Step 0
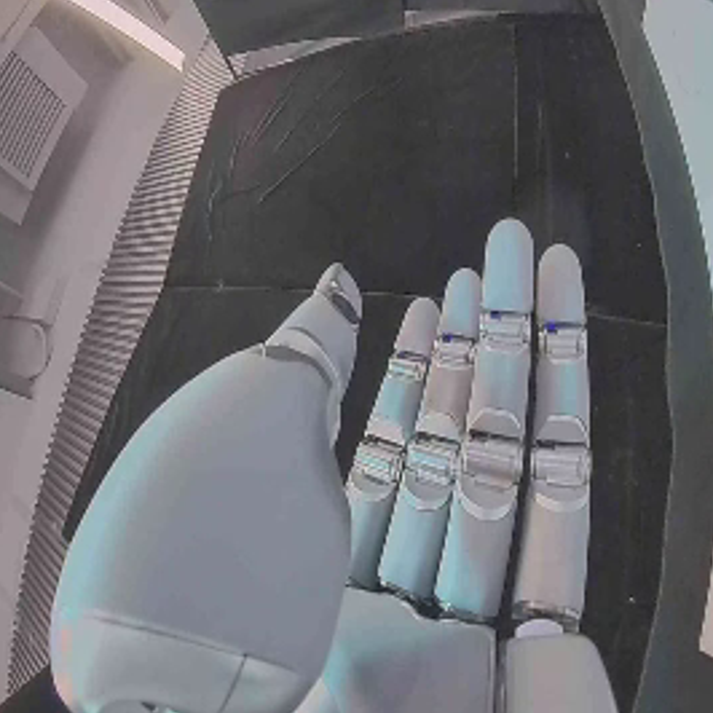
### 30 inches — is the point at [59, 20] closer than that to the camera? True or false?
False

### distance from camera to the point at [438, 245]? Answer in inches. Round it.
32 inches

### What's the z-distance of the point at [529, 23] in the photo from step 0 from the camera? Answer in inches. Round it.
35 inches

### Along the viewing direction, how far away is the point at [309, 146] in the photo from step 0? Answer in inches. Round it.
41 inches

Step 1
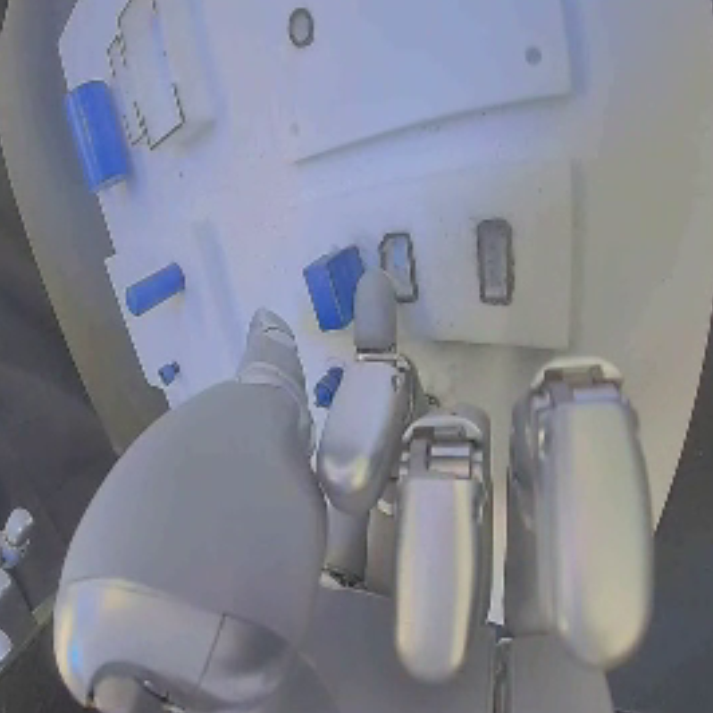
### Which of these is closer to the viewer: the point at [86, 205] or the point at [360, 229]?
The point at [360, 229]

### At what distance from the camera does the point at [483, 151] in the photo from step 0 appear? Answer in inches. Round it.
32 inches

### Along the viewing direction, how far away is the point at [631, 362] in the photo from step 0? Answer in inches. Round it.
25 inches

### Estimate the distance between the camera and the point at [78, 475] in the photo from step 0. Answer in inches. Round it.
41 inches

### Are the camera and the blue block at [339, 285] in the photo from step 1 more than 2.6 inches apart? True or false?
True

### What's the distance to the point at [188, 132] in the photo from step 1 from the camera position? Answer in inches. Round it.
7 inches

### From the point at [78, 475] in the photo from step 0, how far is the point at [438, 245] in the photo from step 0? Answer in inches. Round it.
52 inches

